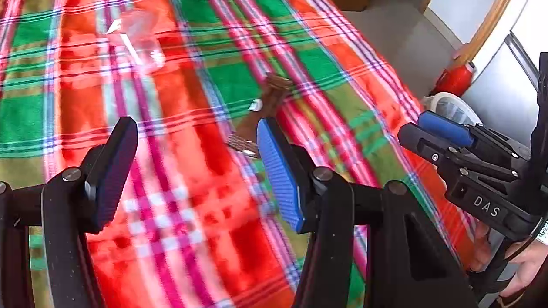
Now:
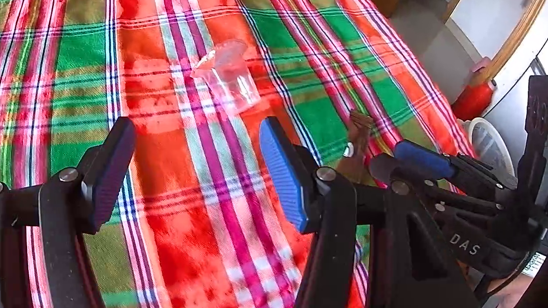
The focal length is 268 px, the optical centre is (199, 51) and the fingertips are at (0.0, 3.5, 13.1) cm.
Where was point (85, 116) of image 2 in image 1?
[28, 78]
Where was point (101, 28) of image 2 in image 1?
[49, 15]
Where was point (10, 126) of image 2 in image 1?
out of view
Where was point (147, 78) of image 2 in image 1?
[78, 48]
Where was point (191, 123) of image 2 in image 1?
[108, 80]
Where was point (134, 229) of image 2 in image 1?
[51, 160]
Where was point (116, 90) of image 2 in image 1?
[53, 58]
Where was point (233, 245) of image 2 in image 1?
[132, 179]
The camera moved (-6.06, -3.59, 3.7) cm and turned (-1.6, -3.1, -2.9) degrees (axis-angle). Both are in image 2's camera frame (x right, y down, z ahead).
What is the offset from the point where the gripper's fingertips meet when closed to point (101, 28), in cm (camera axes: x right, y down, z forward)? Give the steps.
In image 1: (49, 15)
Lens distortion: too large to triangulate
Depth by eye ≈ 23.6 cm
Right of the camera ≈ -9.1 cm
Down from the camera ≈ -2.1 cm
From the fingertips = (right, down, depth) − fingertips = (-9.1, -2.1, 23.6) − (0.0, 3.5, 13.1) = (-9.1, -5.6, 10.5) cm
Would closing now pinch that exact spot? no
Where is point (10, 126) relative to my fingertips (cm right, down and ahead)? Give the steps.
In image 1: out of view, so can't triangulate
Depth by eye ≈ 15.3 cm
Right of the camera ≈ -13.7 cm
Down from the camera ≈ 5.4 cm
From the fingertips = (right, down, depth) − fingertips = (-13.7, 5.4, 15.3) − (0.0, 3.5, 13.1) = (-13.7, 1.9, 2.2) cm
Would closing now pinch that exact spot? no
